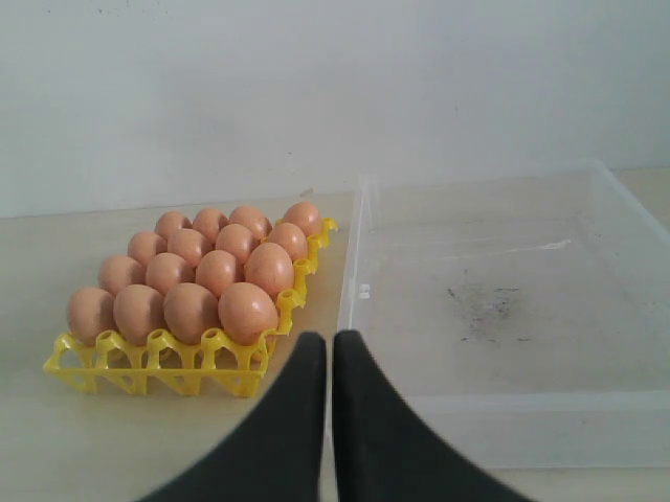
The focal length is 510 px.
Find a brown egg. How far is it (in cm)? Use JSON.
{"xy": [247, 313], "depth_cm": 39.8}
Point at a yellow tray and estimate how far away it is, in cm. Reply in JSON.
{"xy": [127, 365], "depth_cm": 43.2}
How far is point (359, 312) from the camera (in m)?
0.453
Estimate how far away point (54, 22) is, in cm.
66.6
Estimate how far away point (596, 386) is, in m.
0.350
